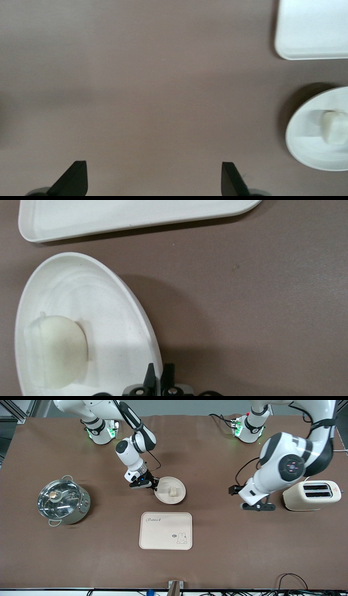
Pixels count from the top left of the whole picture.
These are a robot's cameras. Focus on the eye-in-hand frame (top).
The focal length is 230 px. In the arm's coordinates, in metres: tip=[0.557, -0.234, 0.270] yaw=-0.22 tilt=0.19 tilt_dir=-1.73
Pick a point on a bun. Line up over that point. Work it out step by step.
Bun: at (336, 127)
Going straight down, the gripper lands at: (160, 81)
Offset right in the image: about 0.326 m
Offset up in the image: about -0.087 m
Image right, in the arm's axes = (cos(yaw), sin(yaw)) = (cos(-0.22), sin(-0.22)) = (0.976, -0.218)
Image up, in the arm's axes = (-sin(yaw), cos(yaw)) = (0.218, 0.976)
Move = offset right * image right + offset up * image up = 0.326 * (0.976, -0.218) + (-0.087) * (0.218, 0.976) = (0.299, -0.156) m
Goal = tip + move = (0.557, -0.234) + (0.299, -0.156) = (0.856, -0.390) m
Distance to move = sqrt(0.299^2 + (-0.156)^2) = 0.337 m
Lined up before the move (within 0.02 m)? 0.337 >= 0.02, so no
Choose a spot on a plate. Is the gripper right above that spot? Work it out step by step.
Plate: at (308, 132)
Going straight down, the gripper lands at: (160, 81)
Offset right in the image: about 0.299 m
Offset up in the image: about -0.117 m
Image right, in the arm's axes = (cos(yaw), sin(yaw)) = (cos(-0.22), sin(-0.22)) = (0.976, -0.218)
Image up, in the arm's axes = (-sin(yaw), cos(yaw)) = (0.218, 0.976)
Move = offset right * image right + offset up * image up = 0.299 * (0.976, -0.218) + (-0.117) * (0.218, 0.976) = (0.266, -0.179) m
Goal = tip + move = (0.557, -0.234) + (0.266, -0.179) = (0.823, -0.413) m
Distance to move = sqrt(0.266^2 + (-0.179)^2) = 0.321 m
Lined up (within 0.02 m)? 0.321 >= 0.02, so no
